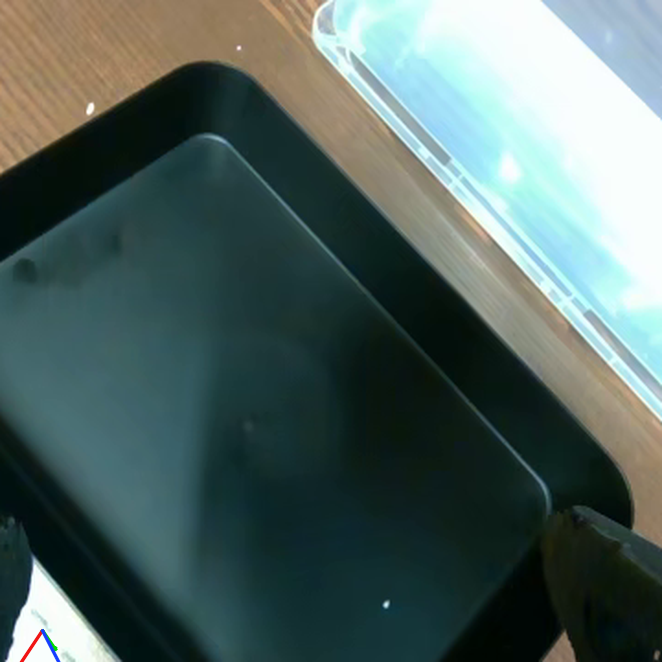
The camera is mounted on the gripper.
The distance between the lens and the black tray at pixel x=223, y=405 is 25.6 centimetres.
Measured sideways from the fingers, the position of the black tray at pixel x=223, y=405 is 2.4 centimetres left.
